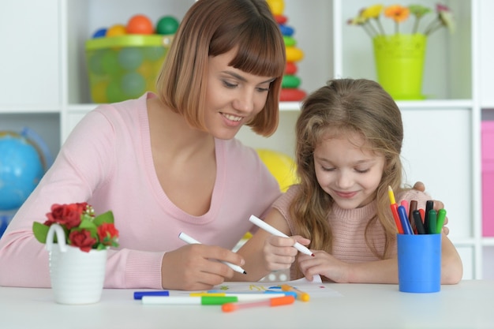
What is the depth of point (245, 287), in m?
1.185
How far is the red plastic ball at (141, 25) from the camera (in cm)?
250.0
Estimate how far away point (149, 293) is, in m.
1.081
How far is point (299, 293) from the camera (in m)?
1.094
